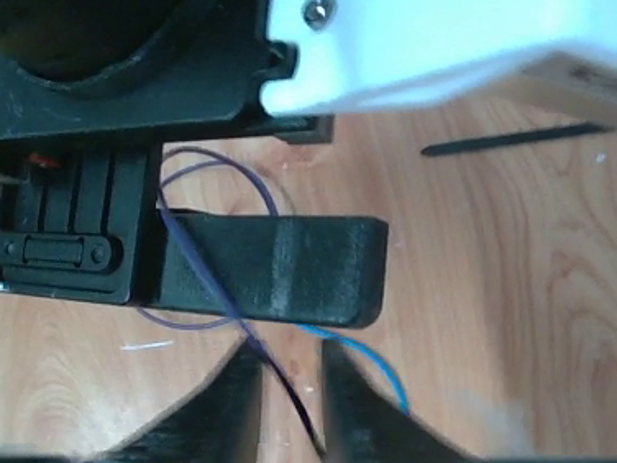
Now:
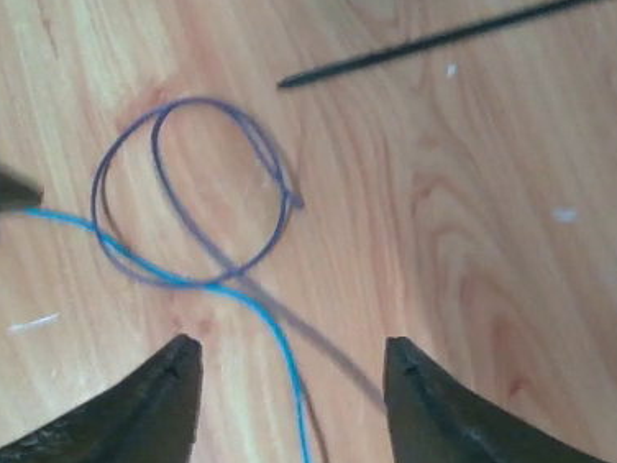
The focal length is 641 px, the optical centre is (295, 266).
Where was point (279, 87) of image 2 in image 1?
[423, 154]
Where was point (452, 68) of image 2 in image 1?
[600, 156]
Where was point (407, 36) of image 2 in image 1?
[558, 121]
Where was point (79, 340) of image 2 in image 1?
[191, 369]
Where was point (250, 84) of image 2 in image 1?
[394, 146]
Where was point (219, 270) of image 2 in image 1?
hidden
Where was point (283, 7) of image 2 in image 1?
hidden
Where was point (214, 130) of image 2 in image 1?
[353, 185]
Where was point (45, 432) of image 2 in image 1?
on the gripper
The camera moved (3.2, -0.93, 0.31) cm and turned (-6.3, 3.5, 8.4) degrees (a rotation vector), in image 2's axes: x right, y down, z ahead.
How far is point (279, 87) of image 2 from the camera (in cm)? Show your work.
Match in image 1: (423, 154)
Lens distortion: small
Without the rotation = (423, 154) rotated by (6.3, -3.5, -8.4) degrees = (363, 66)
Disparity in x = 363 - 279 = 84 px
Pixels from centre = 363 - 295 = 68 px
Depth = (focal length * move right - pixels from centre * move ahead) / disparity = (641 * 3.2 - 68 * 0.31) / 84 = (2051.2 - 21.08) / 84 = 2030.12 / 84 = 24.2 cm
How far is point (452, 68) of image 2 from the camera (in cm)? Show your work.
Match in image 1: (600, 156)
Lens distortion: small
Without the rotation = (600, 156) rotated by (6.3, -3.5, -8.4) degrees = (537, 45)
Disparity in x = 537 - 452 = 85 px
Pixels from centre = 537 - 295 = 242 px
Depth = (focal length * move right - pixels from centre * move ahead) / disparity = (641 * 3.2 - 242 * 0.31) / 85 = (2051.2 - 75.02) / 85 = 1976.18 / 85 = 23.2 cm
